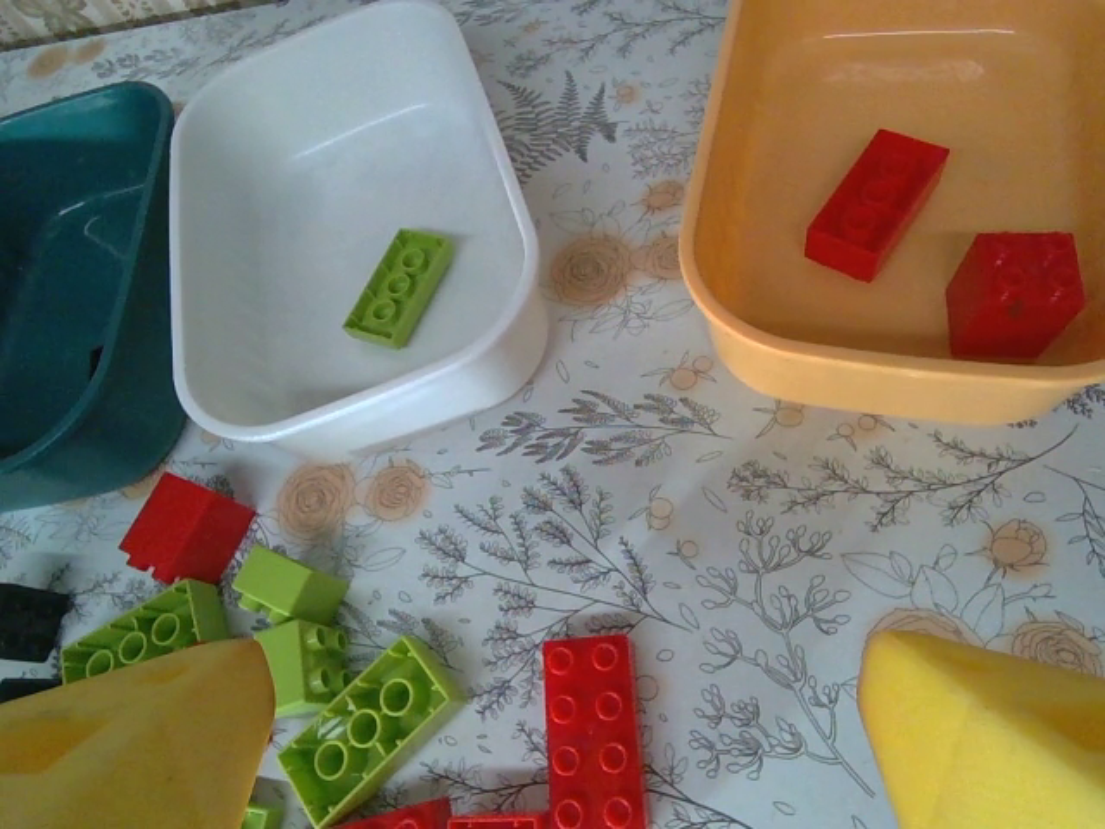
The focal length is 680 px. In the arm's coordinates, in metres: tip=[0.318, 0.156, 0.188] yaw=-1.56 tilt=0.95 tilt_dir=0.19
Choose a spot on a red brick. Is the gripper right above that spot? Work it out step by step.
Red brick: pixel (593, 726)
Where the gripper would land: (679, 729)
Offset right in the image ≈ -0.028 m
Offset up in the image ≈ 0.001 m
Image right, in the arm's axes = (cos(yaw), sin(yaw)) = (cos(-1.56), sin(-1.56)) = (0.011, -1.000)
Image up, in the arm's axes = (-sin(yaw), cos(yaw)) = (1.000, 0.011)
Move = offset right × image right + offset up × image up = -0.028 × (0.011, -1.000) + 0.001 × (1.000, 0.011) = (0.001, 0.028) m
Goal = tip + move = (0.318, 0.156) + (0.001, 0.028) = (0.319, 0.184) m
Distance to move = √(0.001² + 0.028²) = 0.028 m
Lined up (within 0.02 m)? 0.028 ≥ 0.02, so no
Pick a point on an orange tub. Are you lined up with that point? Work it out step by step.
Orange tub: pixel (846, 367)
Where the gripper would land: (679, 729)
Offset right in the image ≈ 0.070 m
Offset up in the image ≈ 0.102 m
Image right, in the arm's axes = (cos(yaw), sin(yaw)) = (cos(-1.56), sin(-1.56)) = (0.011, -1.000)
Image up, in the arm's axes = (-sin(yaw), cos(yaw)) = (1.000, 0.011)
Move = offset right × image right + offset up × image up = 0.070 × (0.011, -1.000) + 0.102 × (1.000, 0.011) = (0.103, -0.069) m
Goal = tip + move = (0.318, 0.156) + (0.103, -0.069) = (0.421, 0.087) m
Distance to move = √(0.103² + (-0.069)²) = 0.124 m
Lined up (within 0.02 m)? 0.124 ≥ 0.02, so no
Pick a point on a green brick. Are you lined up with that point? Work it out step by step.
Green brick: pixel (399, 287)
Where the gripper would land: (679, 729)
Offset right in the image ≈ -0.121 m
Offset up in the image ≈ 0.209 m
Image right, in the arm's axes = (cos(yaw), sin(yaw)) = (cos(-1.56), sin(-1.56)) = (0.011, -1.000)
Image up, in the arm's axes = (-sin(yaw), cos(yaw)) = (1.000, 0.011)
Move = offset right × image right + offset up × image up = -0.121 × (0.011, -1.000) + 0.209 × (1.000, 0.011) = (0.208, 0.123) m
Goal = tip + move = (0.318, 0.156) + (0.208, 0.123) = (0.526, 0.279) m
Distance to move = √(0.208² + 0.123²) = 0.242 m
Lined up (within 0.02 m)? 0.242 ≥ 0.02, so no
